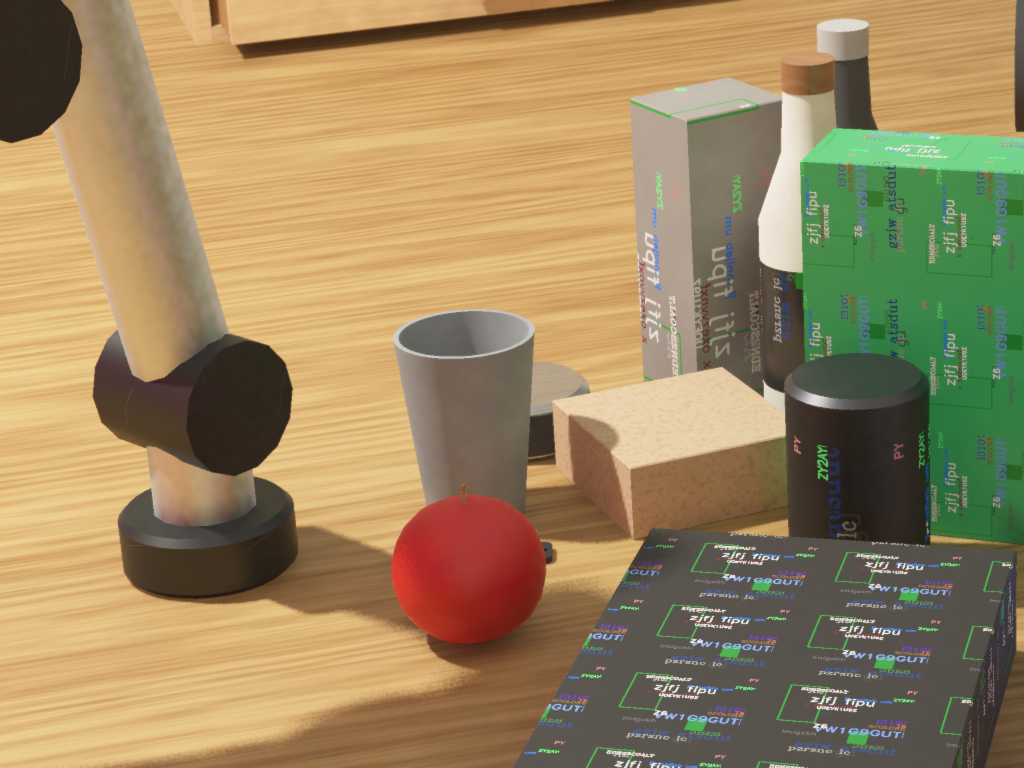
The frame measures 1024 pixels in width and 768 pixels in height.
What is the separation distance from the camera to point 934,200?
4.696 ft

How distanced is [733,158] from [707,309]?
91 mm

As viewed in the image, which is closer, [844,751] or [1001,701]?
[844,751]

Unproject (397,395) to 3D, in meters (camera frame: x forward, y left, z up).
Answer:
(1.746, 0.072, -0.007)

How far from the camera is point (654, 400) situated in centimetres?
159.3

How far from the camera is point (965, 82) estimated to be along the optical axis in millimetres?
2345

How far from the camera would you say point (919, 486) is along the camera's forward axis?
4.670 feet

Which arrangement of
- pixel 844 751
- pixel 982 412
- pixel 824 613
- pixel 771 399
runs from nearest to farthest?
pixel 844 751 → pixel 824 613 → pixel 982 412 → pixel 771 399

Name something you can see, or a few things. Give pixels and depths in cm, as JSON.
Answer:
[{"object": "box", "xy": [702, 225], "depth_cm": 162.0}]

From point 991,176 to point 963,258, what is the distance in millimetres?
47

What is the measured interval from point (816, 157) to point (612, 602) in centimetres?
28.2

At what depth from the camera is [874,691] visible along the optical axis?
4.010 feet

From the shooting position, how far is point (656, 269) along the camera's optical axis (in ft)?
5.460

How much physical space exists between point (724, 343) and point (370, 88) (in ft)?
2.846

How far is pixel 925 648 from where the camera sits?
4.126ft

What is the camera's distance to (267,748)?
132.3cm

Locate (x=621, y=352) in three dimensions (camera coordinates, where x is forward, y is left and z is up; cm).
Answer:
(179.3, -7.1, 2.0)

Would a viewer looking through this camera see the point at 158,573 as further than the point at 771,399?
No
